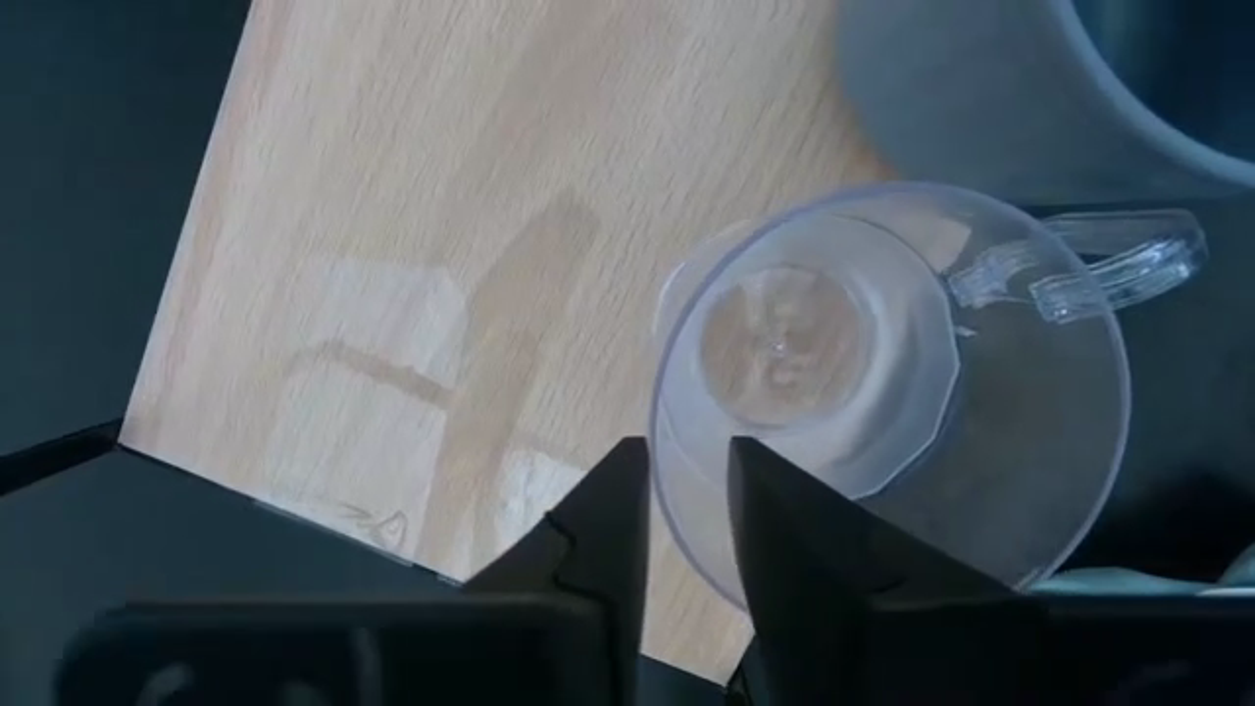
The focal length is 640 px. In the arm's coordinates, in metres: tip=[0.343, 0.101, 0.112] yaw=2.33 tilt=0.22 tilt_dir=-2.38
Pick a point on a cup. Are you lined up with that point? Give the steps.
Cup: pixel (887, 326)
Spot straight below the gripper: (674, 407)
Error right in the image ~ 0.050 m
Error up in the image ~ 0.022 m
Image right, in the arm's axes = (cos(yaw), sin(yaw)) = (cos(2.33), sin(2.33)) = (-0.688, 0.725)
Image up, in the arm's axes = (-sin(yaw), cos(yaw)) = (-0.725, -0.688)
Move = error right * image right + error up * image up = 0.050 * (-0.688, 0.725) + 0.022 * (-0.725, -0.688) = (-0.050, 0.021) m
Target = tip + move = (0.343, 0.101) + (-0.050, 0.021) = (0.293, 0.122) m
Distance to move = sqrt((-0.050)**2 + 0.021**2) = 0.054 m
Lined up (within 0.02 m)? 0.054 >= 0.02, so no
